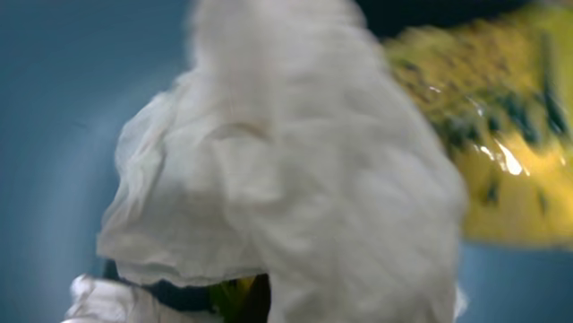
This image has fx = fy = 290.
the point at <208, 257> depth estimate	9.5 cm.
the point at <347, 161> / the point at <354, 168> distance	0.3 cm.
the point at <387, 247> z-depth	9.3 cm.
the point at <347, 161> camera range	10.4 cm.
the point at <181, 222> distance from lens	9.4 cm.
